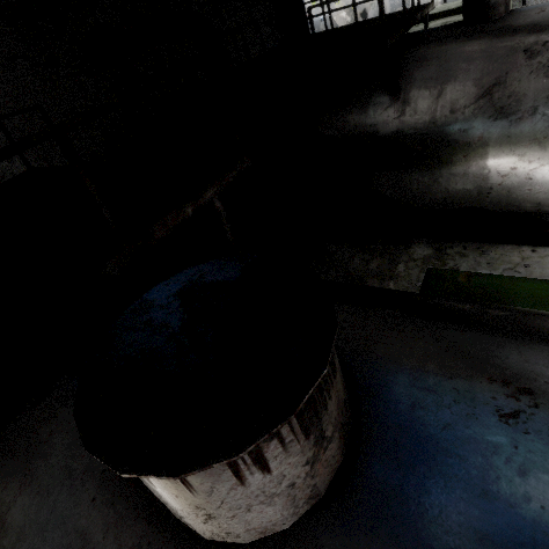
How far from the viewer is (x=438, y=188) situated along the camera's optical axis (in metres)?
6.65

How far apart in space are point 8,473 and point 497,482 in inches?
70.5

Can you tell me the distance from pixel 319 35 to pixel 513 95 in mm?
5153

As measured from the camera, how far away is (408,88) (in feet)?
19.9

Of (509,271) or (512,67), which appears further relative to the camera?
(509,271)

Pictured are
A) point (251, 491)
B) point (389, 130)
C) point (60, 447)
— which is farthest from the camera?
point (389, 130)

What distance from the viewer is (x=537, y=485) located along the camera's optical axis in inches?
39.7

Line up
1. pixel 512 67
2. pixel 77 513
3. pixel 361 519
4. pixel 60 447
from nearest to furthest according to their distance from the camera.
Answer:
pixel 361 519 → pixel 77 513 → pixel 60 447 → pixel 512 67

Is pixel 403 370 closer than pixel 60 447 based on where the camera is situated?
Yes

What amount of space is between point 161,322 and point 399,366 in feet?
2.85

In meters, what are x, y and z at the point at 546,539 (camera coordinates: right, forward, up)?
(0.63, 0.92, -0.60)

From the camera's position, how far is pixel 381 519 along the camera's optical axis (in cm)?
105

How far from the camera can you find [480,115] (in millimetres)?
5576

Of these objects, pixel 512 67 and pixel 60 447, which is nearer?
pixel 60 447

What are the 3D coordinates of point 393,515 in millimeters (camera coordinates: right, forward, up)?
(313, 1047, -627)

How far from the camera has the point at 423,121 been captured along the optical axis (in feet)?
19.8

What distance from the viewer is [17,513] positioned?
148cm

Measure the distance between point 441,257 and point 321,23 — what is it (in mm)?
20438

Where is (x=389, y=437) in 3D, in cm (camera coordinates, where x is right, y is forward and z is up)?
(36, 120, -49)

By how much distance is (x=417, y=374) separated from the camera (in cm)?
136

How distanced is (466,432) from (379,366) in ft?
1.14

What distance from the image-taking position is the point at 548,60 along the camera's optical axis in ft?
16.5
